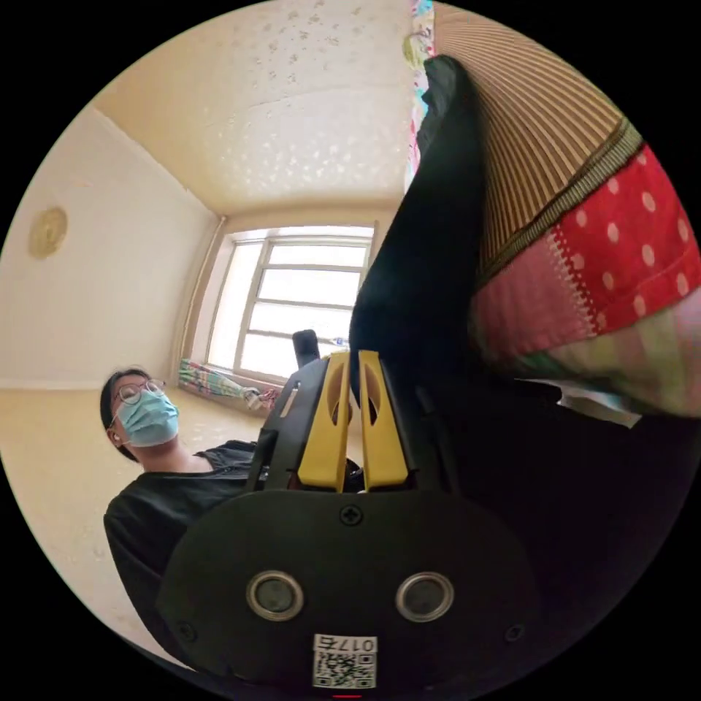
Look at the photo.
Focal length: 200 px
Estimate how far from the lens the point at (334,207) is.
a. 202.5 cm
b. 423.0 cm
a
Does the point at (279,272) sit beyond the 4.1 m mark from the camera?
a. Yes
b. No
b
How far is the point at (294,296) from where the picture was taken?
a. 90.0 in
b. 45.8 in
a
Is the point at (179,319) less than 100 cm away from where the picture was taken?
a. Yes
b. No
b
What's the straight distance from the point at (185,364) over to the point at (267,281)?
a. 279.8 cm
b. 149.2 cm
b
